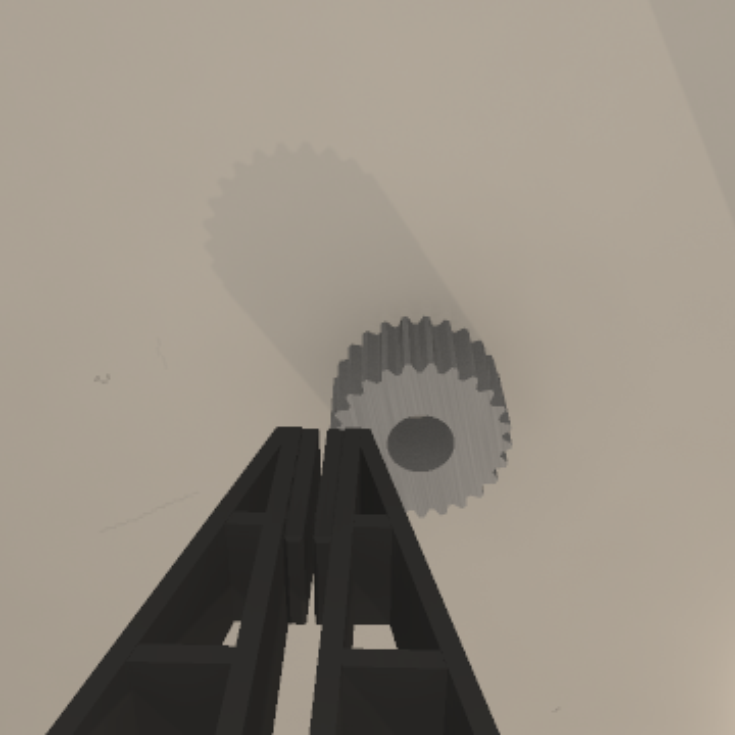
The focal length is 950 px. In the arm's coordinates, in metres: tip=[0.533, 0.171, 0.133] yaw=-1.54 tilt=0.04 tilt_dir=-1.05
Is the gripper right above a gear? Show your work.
Gear: pixel (431, 386)
Going straight down, the gripper lands at: (341, 254)
Offset right in the picture ≈ 0.018 m
Offset up in the picture ≈ -0.020 m
Picture right, in the arm's axes = (cos(yaw), sin(yaw)) = (cos(-1.54), sin(-1.54)) = (0.031, -1.000)
Picture up, in the arm's axes = (-sin(yaw), cos(yaw)) = (1.000, 0.031)
Move = offset right * picture right + offset up * picture up = 0.018 * (0.031, -1.000) + (-0.020) * (1.000, 0.031) = (-0.019, -0.019) m
Target = tip + move = (0.533, 0.171) + (-0.019, -0.019) = (0.514, 0.152) m
Distance to move = sqrt((-0.019)^2 + (-0.019)^2) = 0.027 m
Lined up (within 0.02 m)? 0.027 >= 0.02, so no
